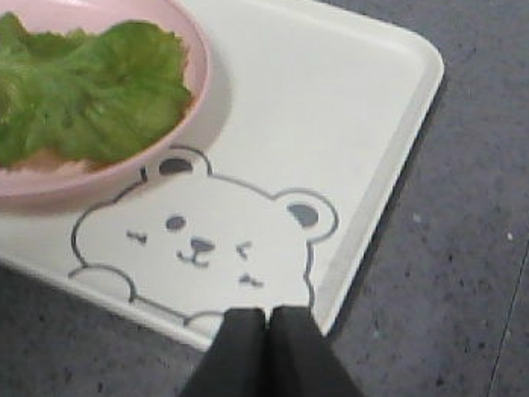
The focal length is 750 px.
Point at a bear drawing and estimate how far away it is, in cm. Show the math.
Position in the image: (190, 243)
Opposite edges: (98, 204), (309, 279)
Apparent span = sqrt((309 - 98)^2 + (279 - 204)^2) = 224 px
Actual span ≈ 10.6 cm
Distance from the camera = focal length * actual span / apparent span = 750 * 10.6 / 224 = 35.5 cm
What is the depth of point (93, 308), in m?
0.318
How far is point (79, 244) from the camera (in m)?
0.338
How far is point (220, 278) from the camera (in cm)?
33.6
